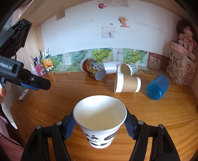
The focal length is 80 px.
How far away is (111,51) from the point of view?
0.413 meters

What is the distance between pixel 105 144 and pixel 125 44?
1.465 feet

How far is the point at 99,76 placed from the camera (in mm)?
318

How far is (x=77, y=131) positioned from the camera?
0.168 m

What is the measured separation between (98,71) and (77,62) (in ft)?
0.947

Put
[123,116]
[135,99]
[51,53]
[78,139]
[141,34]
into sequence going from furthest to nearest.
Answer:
[51,53] > [141,34] > [135,99] > [78,139] > [123,116]

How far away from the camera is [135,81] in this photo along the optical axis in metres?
0.226

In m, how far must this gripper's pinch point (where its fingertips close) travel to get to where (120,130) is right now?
0.091

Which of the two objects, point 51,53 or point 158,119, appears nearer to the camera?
point 158,119

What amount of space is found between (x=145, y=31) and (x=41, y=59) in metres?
0.717

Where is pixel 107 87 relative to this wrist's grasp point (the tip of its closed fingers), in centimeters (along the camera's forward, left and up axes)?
(16.7, -2.9, 3.8)

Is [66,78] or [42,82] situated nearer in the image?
[42,82]

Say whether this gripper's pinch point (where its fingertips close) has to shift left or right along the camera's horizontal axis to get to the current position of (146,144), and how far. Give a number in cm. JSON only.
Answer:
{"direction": "right", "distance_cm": 3.7}

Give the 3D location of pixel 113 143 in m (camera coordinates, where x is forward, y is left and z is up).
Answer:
(0.140, -0.032, -0.127)

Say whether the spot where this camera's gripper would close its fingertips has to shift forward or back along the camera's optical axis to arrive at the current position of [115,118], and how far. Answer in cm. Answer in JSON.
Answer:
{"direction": "back", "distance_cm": 2.0}

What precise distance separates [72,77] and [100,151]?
349 millimetres

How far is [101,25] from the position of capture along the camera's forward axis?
0.322 metres

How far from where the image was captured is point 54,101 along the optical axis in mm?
255

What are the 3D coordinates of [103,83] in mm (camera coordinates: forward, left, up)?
(318, -15, 18)

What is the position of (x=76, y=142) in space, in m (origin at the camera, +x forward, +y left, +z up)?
(0.145, 0.059, -0.134)

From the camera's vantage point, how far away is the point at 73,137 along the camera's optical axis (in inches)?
6.12

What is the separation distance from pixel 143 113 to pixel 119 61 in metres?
0.346

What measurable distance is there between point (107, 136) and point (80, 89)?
24.2 cm

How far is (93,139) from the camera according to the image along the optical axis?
8.6 cm

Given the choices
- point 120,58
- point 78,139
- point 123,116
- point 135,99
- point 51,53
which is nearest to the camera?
point 123,116

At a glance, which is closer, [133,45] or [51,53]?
[133,45]

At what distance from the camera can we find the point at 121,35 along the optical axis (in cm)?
33.9
